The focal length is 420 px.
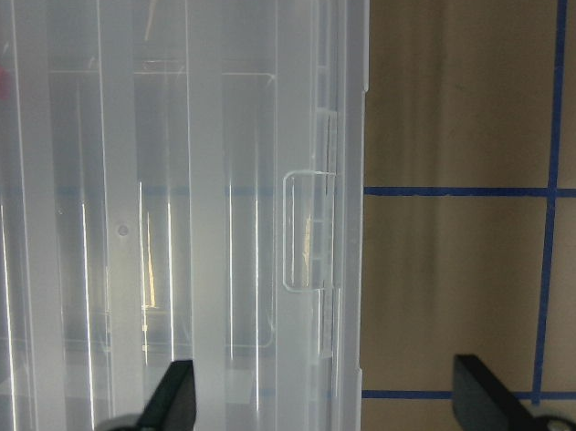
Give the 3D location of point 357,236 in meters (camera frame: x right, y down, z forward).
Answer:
(0.049, 0.015, 0.297)

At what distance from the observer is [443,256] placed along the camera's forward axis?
1.577 feet

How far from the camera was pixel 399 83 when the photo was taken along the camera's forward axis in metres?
0.461

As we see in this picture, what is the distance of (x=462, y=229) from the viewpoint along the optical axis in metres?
0.477

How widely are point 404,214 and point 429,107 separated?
0.396 feet

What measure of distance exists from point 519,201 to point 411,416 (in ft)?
0.917

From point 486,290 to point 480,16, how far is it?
0.301 metres

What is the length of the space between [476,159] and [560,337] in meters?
0.231

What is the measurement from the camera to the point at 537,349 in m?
0.490

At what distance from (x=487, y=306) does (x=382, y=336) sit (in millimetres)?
126

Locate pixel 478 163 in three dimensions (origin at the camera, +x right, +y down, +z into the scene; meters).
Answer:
(0.211, -0.058, 0.469)

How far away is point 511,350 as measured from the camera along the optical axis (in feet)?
1.609

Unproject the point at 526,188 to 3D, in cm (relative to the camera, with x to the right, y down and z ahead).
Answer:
(26.5, -3.0, 47.1)

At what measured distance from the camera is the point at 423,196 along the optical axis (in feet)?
1.555

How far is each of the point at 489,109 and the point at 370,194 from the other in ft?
0.521

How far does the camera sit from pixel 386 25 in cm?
45.5

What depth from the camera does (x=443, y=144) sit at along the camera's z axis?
1.534ft

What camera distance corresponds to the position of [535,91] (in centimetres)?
45.9
